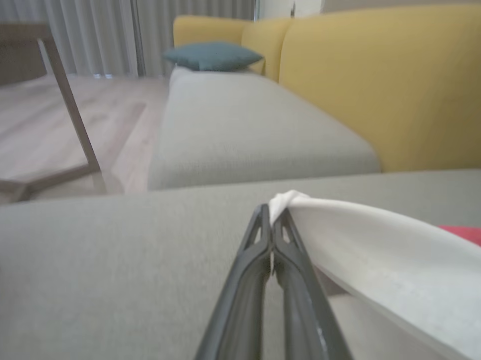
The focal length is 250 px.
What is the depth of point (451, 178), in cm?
43.8
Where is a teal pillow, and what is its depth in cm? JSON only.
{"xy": [204, 56], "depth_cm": 141.6}
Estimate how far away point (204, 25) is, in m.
2.350
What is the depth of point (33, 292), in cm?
19.2
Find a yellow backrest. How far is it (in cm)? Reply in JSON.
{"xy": [421, 73], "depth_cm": 55.2}
